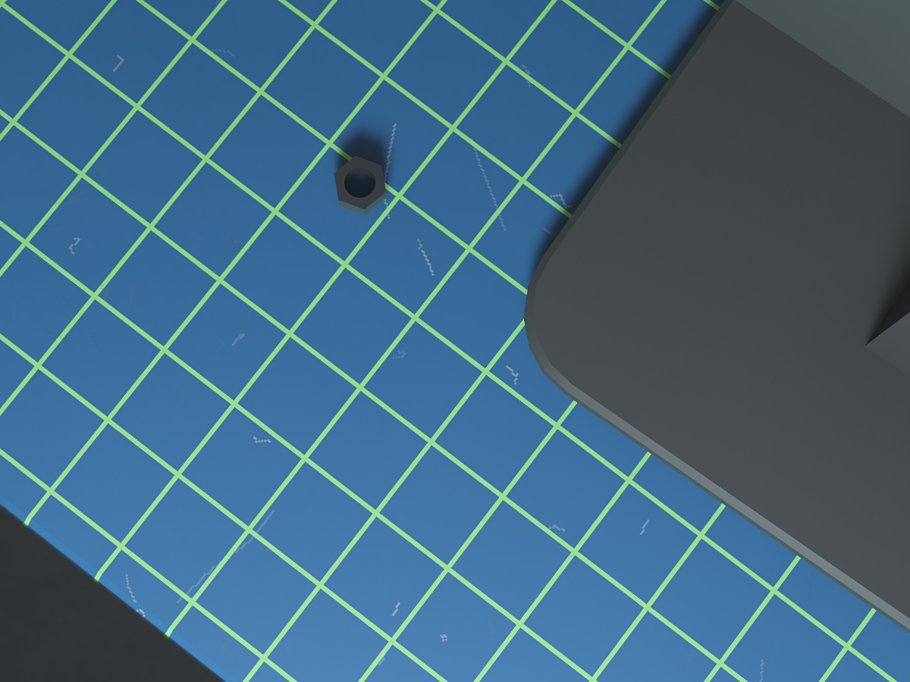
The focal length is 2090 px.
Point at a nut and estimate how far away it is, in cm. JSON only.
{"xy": [356, 169], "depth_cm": 55.6}
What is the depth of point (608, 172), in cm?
55.3
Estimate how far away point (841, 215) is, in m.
0.551
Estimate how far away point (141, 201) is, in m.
0.560
